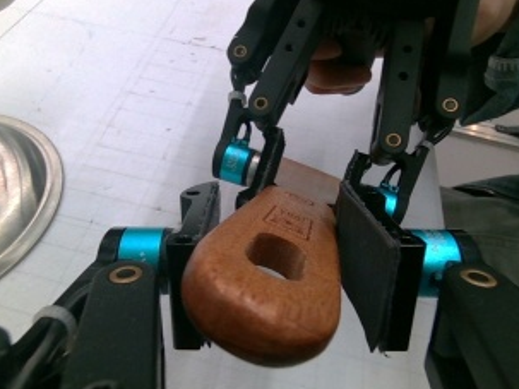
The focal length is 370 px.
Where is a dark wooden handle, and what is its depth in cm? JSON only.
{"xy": [262, 293], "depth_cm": 6.1}
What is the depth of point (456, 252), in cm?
8.1
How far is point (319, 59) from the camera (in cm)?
17.8
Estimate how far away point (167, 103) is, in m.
0.289
